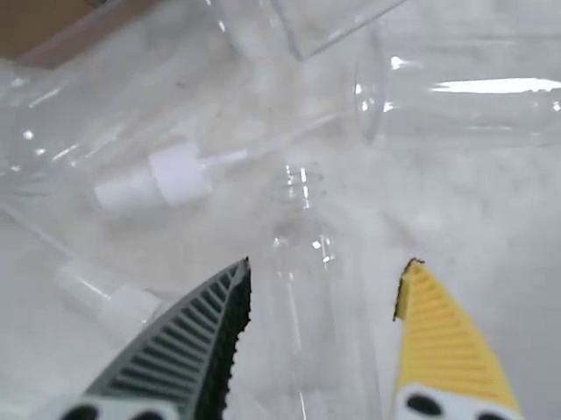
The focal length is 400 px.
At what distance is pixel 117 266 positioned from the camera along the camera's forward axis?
0.17 metres

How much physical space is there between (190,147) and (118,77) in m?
0.04

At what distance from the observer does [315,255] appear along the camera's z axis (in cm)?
16.2

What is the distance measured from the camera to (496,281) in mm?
164

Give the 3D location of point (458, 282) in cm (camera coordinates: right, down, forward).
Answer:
(7.6, 3.1, 16.4)

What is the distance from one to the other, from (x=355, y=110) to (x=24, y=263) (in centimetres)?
14.8

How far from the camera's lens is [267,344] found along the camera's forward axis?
173 millimetres

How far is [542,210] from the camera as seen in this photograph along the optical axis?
15.5 cm

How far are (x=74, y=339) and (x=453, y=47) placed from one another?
0.19m

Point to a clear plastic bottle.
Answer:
[302, 263]

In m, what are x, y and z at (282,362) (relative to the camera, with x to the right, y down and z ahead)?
(0.004, 0.069, 0.176)

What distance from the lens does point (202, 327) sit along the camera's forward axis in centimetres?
9.8

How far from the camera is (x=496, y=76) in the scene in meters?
0.14

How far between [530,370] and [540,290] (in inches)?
1.60

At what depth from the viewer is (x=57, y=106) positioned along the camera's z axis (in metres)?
0.15
